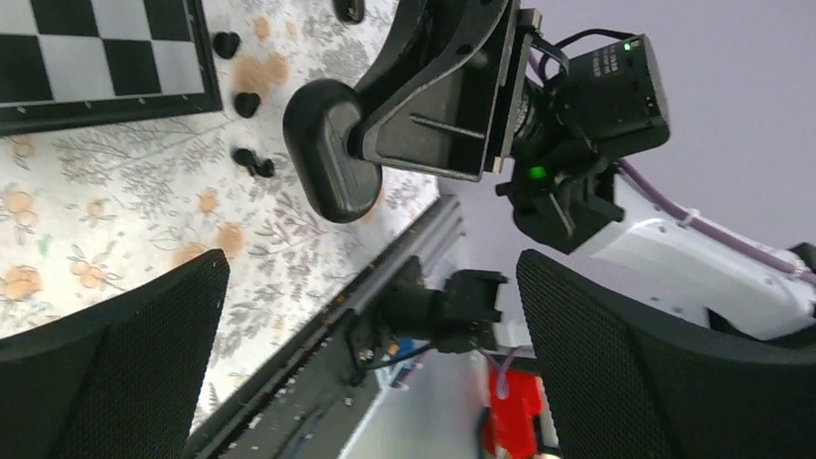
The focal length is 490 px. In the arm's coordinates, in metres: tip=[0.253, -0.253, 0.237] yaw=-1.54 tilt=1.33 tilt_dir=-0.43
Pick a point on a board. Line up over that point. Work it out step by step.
Board: at (53, 34)
Spot straight below the gripper: (4, 263)
Error right in the picture ≈ -0.002 m
Error up in the picture ≈ 0.124 m
Picture right, in the arm's axes = (cos(yaw), sin(yaw)) = (cos(-1.54), sin(-1.54)) = (0.031, -1.000)
Picture up, in the arm's axes = (-sin(yaw), cos(yaw)) = (1.000, 0.031)
Move = error right · picture right + error up · picture up = -0.002 · (0.031, -1.000) + 0.124 · (1.000, 0.031) = (0.124, 0.006) m
Goal = tip + move = (0.253, -0.253) + (0.124, 0.006) = (0.377, -0.247) m
Length of the move = √(0.124² + 0.006²) = 0.124 m
Already lined up (within 0.02 m)? 0.124 ≥ 0.02, so no
